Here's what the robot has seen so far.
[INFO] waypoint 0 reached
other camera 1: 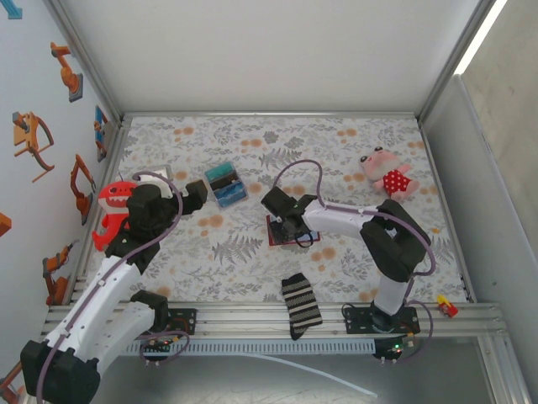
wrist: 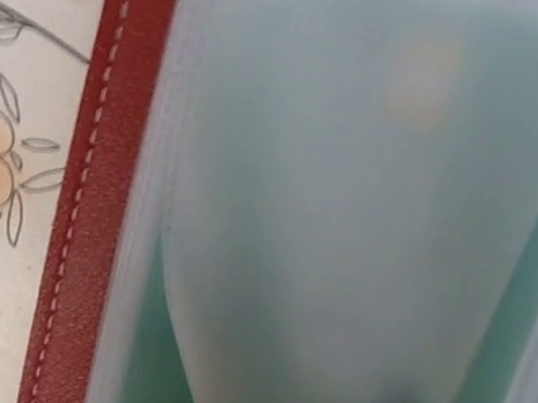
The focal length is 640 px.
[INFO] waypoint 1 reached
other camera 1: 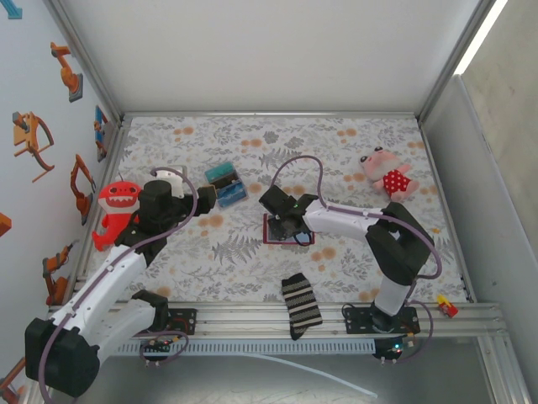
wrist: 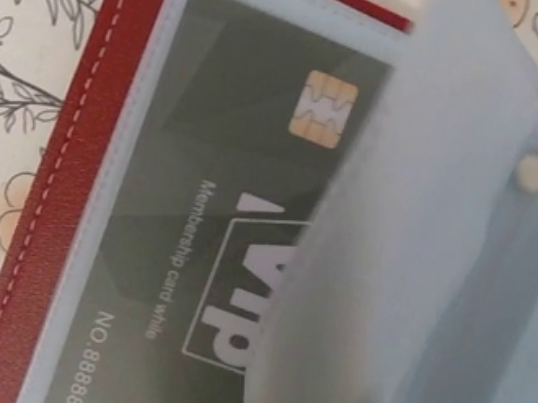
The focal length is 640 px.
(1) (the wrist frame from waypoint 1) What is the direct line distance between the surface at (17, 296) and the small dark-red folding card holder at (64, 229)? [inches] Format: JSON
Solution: {"estimate_in": 0.6}
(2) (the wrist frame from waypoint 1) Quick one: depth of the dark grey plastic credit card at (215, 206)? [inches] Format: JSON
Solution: {"estimate_in": 4.3}
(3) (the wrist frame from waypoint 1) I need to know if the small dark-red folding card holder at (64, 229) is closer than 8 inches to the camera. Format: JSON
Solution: {"estimate": true}
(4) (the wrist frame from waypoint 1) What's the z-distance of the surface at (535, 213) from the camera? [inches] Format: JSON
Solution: {"estimate_in": 4.3}
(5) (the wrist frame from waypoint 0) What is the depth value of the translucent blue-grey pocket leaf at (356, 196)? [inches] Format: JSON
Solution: {"estimate_in": 3.3}
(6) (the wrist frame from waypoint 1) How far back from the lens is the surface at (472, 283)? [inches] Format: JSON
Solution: {"estimate_in": 4.3}
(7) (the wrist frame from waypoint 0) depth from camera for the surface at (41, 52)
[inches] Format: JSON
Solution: {"estimate_in": 3.9}
